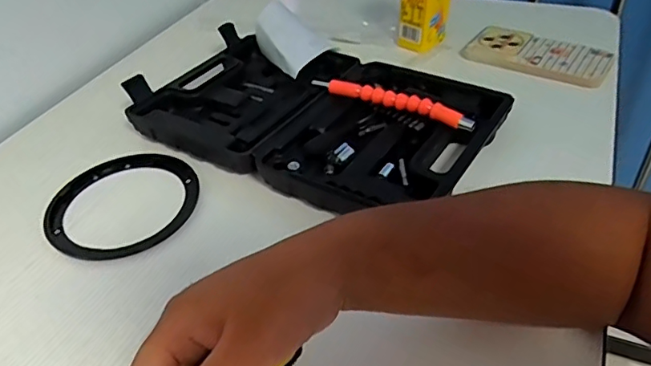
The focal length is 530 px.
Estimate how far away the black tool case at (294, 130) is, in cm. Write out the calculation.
Opposite edges: (123, 82), (467, 166)
Physical size: about 35.4 cm
Size in the image = sqrt((467 - 123)^2 + (166 - 82)^2) = 354 px
Distance from the camera = focal length * physical size / size in the image = 530 * 35.4 / 354 = 53.0 cm
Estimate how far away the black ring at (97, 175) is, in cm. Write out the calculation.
Opposite edges: (44, 234), (199, 182)
Physical size: about 14.8 cm
Size in the image = sqrt((199 - 44)^2 + (234 - 182)^2) = 163 px
Distance from the camera = focal length * physical size / size in the image = 530 * 14.8 / 163 = 48.1 cm
